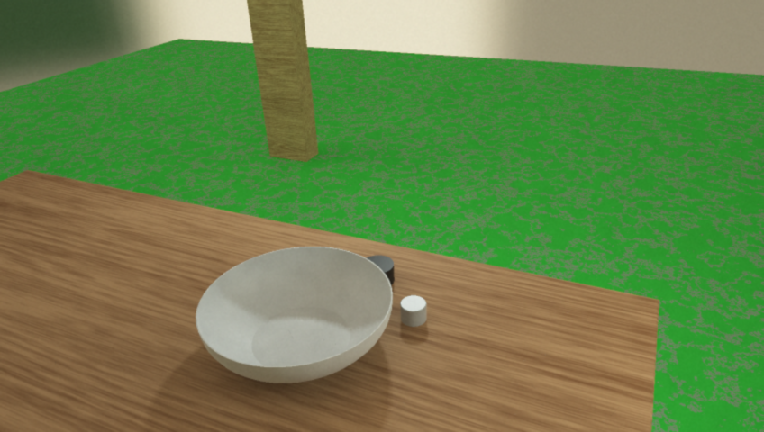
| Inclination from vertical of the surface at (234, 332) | 57 degrees |
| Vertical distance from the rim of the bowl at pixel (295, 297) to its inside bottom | 6.1 centimeters |
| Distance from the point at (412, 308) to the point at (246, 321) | 21.2 centimeters |
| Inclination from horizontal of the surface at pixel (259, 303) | 33 degrees |
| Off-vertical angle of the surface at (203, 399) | 90 degrees |
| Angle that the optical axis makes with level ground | 29 degrees |
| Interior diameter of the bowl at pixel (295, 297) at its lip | 22.7 centimeters |
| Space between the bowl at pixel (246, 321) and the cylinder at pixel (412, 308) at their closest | 2.3 centimeters |
